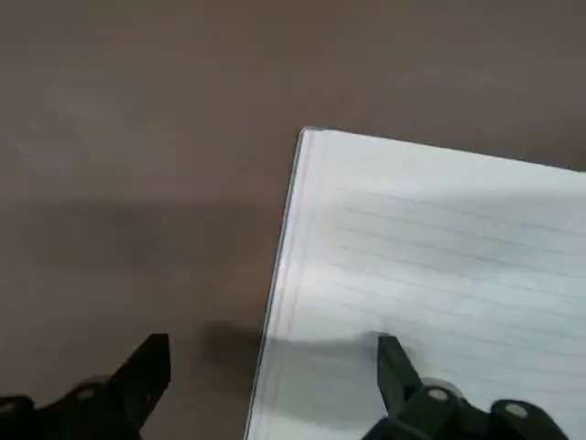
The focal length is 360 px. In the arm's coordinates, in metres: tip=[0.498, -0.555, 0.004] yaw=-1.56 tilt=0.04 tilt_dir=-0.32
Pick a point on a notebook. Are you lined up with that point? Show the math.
Notebook: at (449, 251)
Spot straight below the gripper: (276, 337)
Error right in the image ≈ 0.075 m
Error up in the image ≈ 0.039 m
Image right, in the arm's axes = (cos(yaw), sin(yaw)) = (cos(-1.56), sin(-1.56)) = (0.011, -1.000)
Image up, in the arm's axes = (-sin(yaw), cos(yaw)) = (1.000, 0.011)
Move = error right × image right + error up × image up = 0.075 × (0.011, -1.000) + 0.039 × (1.000, 0.011) = (0.040, -0.075) m
New position = tip + move = (0.498, -0.555) + (0.040, -0.075) = (0.538, -0.630) m
Distance to move = √(0.040² + (-0.075)²) = 0.085 m
Lined up (within 0.02 m)? 0.085 ≥ 0.02, so no
